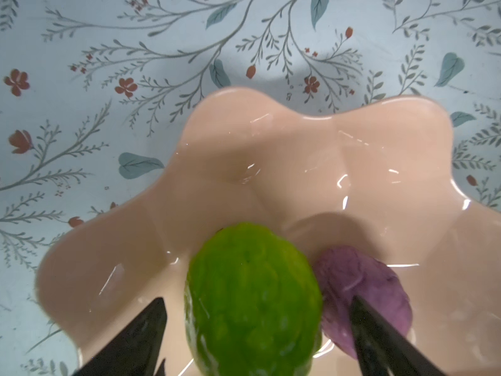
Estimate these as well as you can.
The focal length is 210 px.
Placing cropped thumbnails of the green fruit seen at (253, 300) and the purple fruit seen at (362, 286) side by side in their original left-to-right order, which would be at the left end, the green fruit seen at (253, 300) or the purple fruit seen at (362, 286)?

The green fruit

Asked which side of the green fruit seen at (253, 300) the purple fruit seen at (362, 286) is on, which answer would be a lie, right or left?

Left

